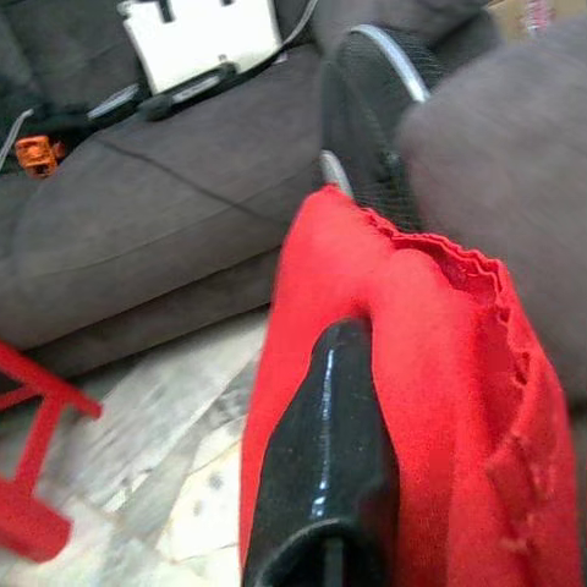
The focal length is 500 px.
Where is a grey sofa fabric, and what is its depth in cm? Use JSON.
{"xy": [164, 204], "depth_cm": 83.6}
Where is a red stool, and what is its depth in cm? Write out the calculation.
Position in the image: (1, 513)
Edges: (30, 361), (30, 558)
Size in the image = 558 - 361 = 197 px
Real size: about 34.2 cm
Distance = focal length * real size / size in the image = 500 * 34.2 / 197 = 86.8 cm
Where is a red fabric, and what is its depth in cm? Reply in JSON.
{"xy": [466, 382], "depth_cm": 6.6}
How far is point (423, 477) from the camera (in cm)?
6.2
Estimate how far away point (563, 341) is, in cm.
26.9
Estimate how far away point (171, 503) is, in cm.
84.8
